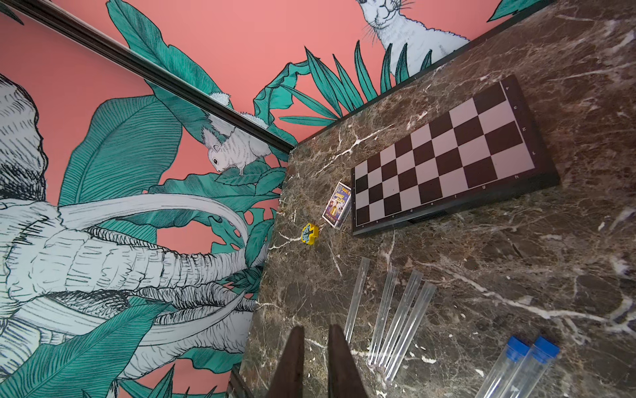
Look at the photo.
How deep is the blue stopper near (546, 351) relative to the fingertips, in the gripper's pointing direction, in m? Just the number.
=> 0.070
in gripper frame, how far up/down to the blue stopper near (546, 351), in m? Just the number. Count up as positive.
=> -0.122
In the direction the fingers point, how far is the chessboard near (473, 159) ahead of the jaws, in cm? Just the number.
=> 22.7
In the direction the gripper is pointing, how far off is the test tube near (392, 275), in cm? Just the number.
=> 21.6
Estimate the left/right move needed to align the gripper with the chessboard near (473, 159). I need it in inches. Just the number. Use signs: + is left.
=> -8.2
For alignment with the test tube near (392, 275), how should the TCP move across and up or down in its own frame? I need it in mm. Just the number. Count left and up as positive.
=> [-124, -172]
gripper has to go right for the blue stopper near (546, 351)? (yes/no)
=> Yes
